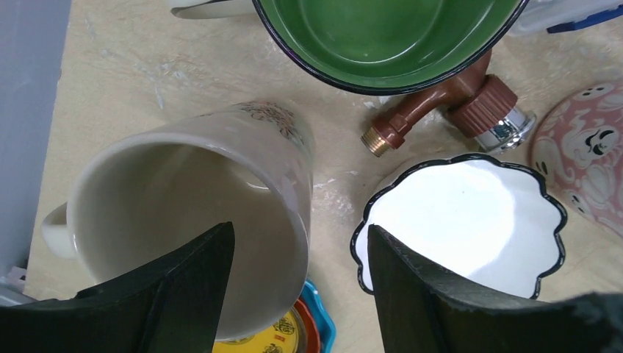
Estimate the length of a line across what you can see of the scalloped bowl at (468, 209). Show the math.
Real size ≈ 13.0 cm
Edge pixels: (361, 221), (562, 227)
Apparent size = √((562 - 361)² + (227 - 221)²) = 201 px
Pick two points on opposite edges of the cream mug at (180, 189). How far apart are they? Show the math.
Real size ≈ 7.9 cm
Edge pixels: (101, 151), (307, 251)
Apparent size = √((307 - 101)² + (251 - 151)²) = 229 px
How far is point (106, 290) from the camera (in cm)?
7.4
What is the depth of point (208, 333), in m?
0.112
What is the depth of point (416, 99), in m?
0.204
